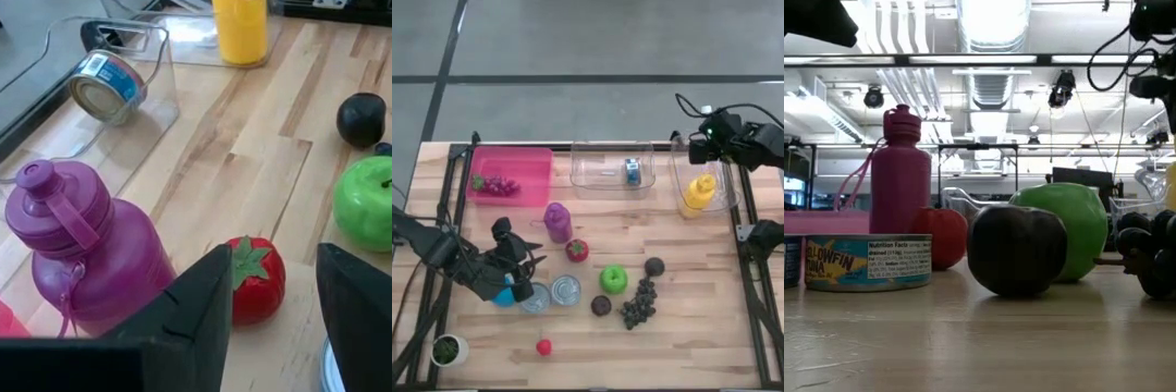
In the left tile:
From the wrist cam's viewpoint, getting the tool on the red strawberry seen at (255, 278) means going down.
